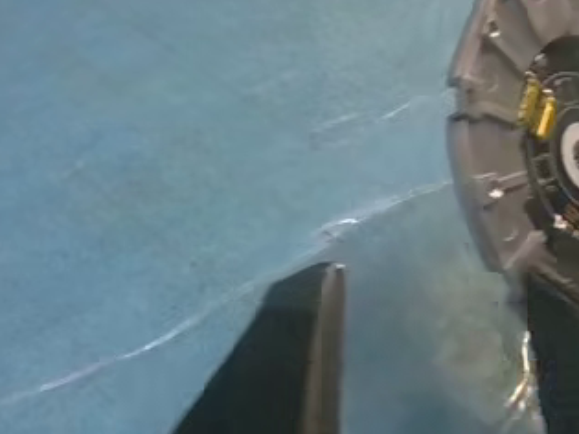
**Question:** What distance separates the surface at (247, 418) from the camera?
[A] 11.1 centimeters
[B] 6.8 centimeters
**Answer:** B

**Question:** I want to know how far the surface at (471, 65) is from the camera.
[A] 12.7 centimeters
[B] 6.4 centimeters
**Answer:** A

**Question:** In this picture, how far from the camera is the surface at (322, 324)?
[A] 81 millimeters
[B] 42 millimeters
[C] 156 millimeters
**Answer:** A

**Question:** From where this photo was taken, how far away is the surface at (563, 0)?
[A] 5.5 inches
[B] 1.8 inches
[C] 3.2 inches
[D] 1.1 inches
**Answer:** A

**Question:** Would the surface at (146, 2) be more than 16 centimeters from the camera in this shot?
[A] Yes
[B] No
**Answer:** A

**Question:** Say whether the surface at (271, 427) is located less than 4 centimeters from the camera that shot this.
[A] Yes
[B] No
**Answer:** B

